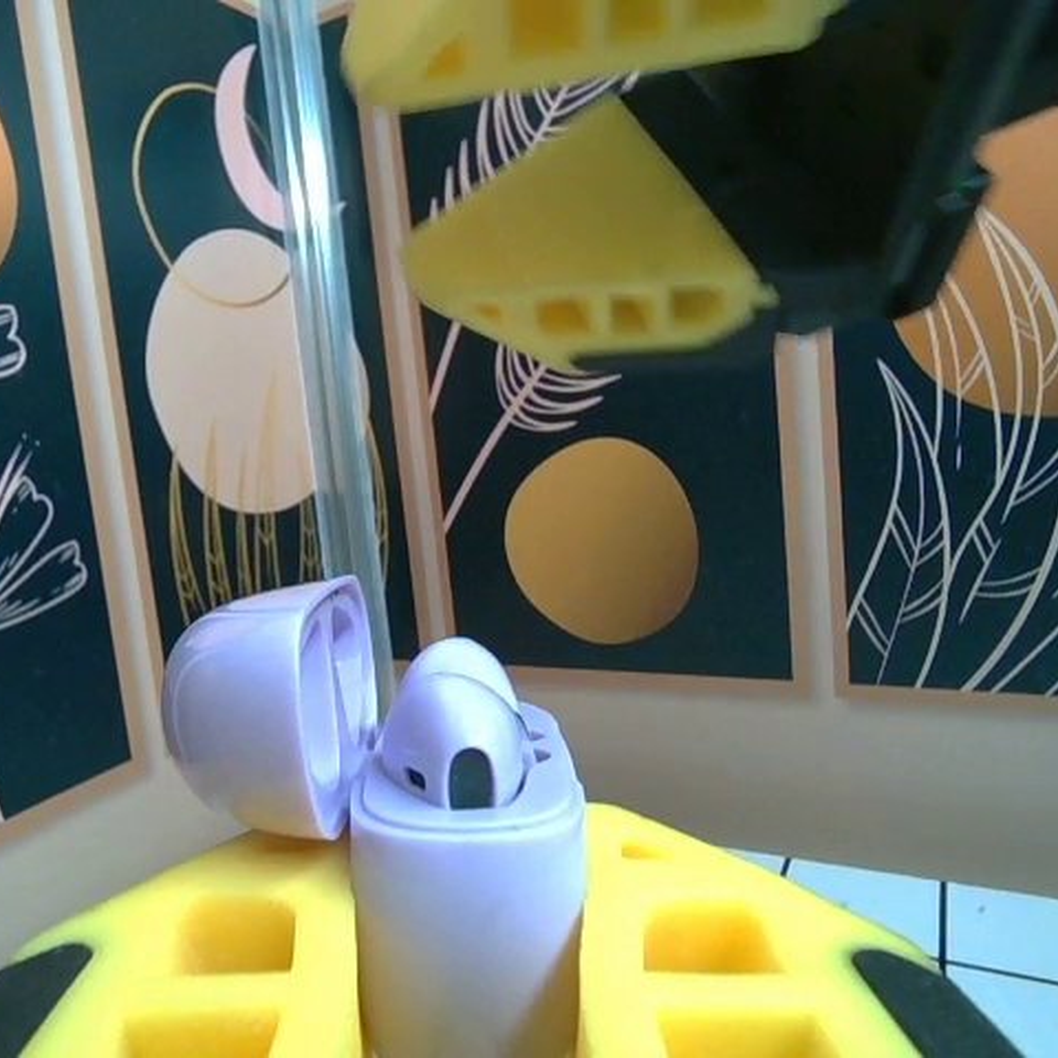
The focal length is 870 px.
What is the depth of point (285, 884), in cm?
7.0
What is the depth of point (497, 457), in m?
0.792
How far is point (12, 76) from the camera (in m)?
0.586
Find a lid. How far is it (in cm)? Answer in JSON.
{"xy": [270, 677], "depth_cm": 7.3}
